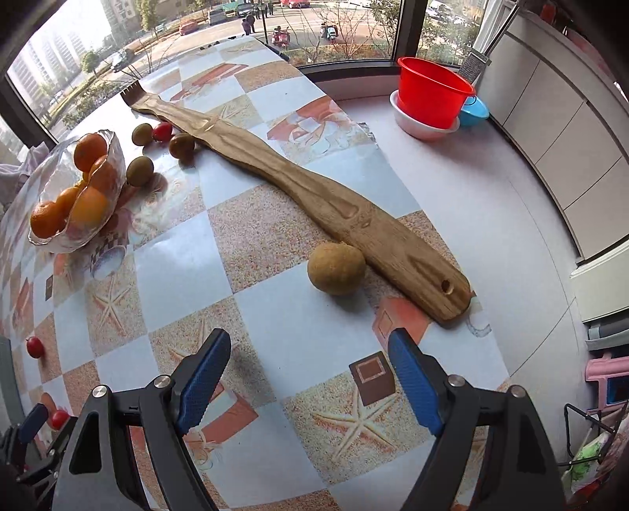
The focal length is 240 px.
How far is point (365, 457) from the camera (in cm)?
9.9
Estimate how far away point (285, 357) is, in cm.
12.0
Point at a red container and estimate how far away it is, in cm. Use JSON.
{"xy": [433, 94], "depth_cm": 65.1}
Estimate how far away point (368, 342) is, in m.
0.121
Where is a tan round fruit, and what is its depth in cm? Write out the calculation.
Pixel: (337, 267)
Edges: (307, 263), (364, 275)
Size in the image = sqrt((364 - 307)**2 + (275 - 263)**2) = 58 px
Real size ~ 2.8 cm
Distance from the camera = focal length * real size / size in the image = 240 * 2.8 / 58 = 11.6 cm
